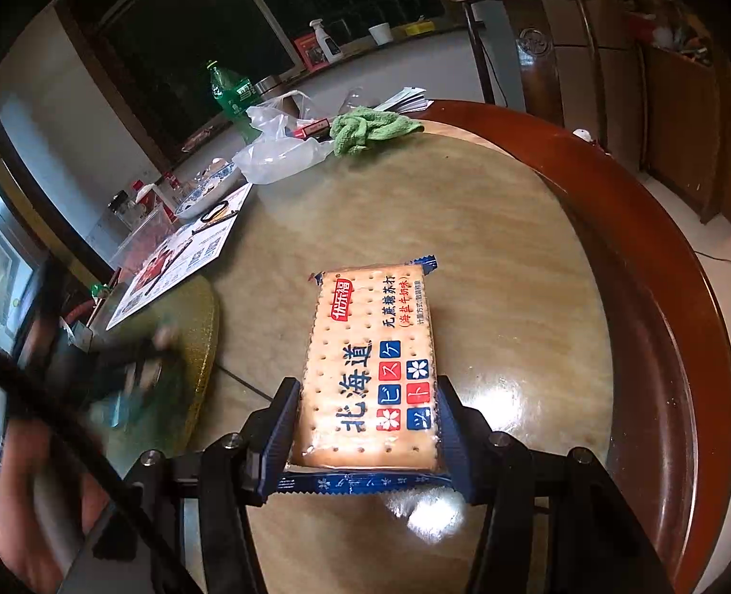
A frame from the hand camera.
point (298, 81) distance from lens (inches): 42
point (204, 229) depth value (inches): 16
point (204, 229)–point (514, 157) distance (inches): 17
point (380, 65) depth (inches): 42
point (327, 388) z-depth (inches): 4
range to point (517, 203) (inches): 8
